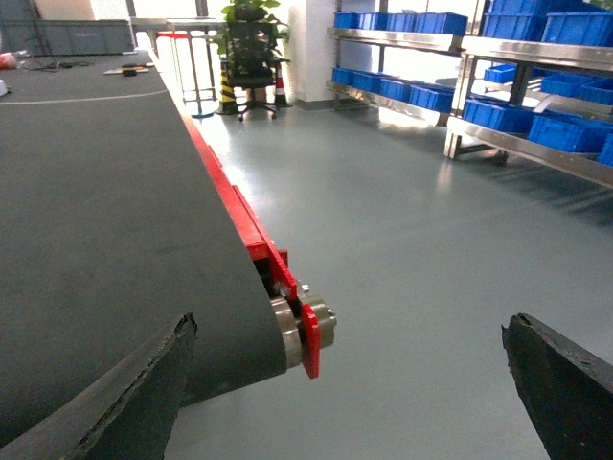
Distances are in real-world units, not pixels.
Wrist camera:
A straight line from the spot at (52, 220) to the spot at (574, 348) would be 70 cm long.
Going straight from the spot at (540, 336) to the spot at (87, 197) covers 75 cm.
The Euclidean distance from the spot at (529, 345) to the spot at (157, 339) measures 9 cm.
